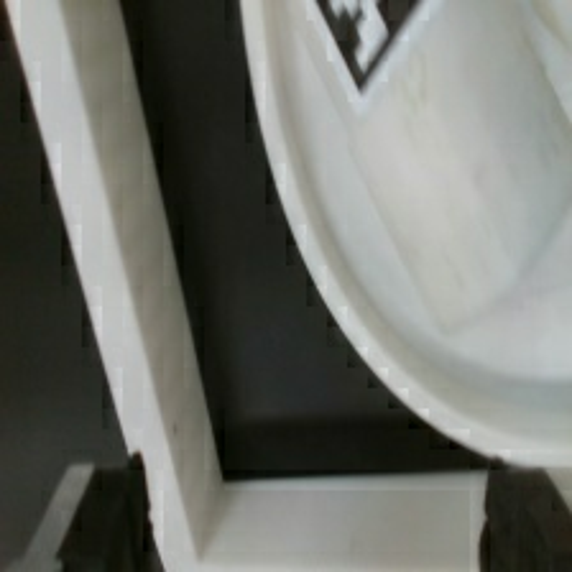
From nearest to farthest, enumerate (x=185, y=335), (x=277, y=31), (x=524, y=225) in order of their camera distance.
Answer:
(x=524, y=225) → (x=277, y=31) → (x=185, y=335)

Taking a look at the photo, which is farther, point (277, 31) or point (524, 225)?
point (277, 31)

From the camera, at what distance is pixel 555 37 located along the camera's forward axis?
11.6 centimetres

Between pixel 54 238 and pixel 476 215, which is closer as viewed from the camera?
pixel 476 215

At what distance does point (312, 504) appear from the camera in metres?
0.186

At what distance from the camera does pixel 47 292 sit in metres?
0.204

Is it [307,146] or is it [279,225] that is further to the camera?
[279,225]

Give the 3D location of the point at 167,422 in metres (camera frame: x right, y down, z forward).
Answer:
(-0.052, 0.034, 0.171)

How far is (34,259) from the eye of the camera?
0.655ft

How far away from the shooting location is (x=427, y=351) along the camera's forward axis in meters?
0.155

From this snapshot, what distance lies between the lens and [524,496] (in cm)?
7.4

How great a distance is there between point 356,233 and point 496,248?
61 millimetres

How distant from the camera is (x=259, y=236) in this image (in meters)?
0.168

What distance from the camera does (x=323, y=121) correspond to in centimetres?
13.9

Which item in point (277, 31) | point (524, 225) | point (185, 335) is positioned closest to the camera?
point (524, 225)

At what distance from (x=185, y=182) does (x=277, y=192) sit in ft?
0.130

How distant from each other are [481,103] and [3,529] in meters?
0.321

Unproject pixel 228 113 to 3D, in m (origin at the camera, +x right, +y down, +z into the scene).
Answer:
(-0.024, -0.037, 0.157)

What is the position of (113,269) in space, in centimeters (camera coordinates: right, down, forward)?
(-6.6, -0.3, 15.2)

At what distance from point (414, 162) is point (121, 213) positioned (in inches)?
4.25

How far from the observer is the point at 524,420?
0.147m

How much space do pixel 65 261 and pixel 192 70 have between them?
92mm

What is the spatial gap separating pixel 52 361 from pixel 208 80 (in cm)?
13.2
